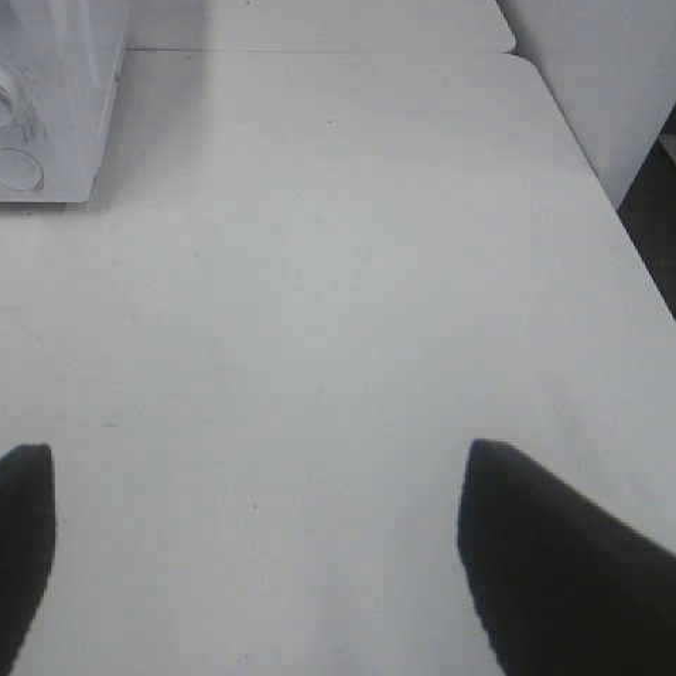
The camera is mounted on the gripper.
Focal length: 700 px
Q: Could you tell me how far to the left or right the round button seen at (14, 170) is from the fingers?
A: I'd say 6.3 inches left.
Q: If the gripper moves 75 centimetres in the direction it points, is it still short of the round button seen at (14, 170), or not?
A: No
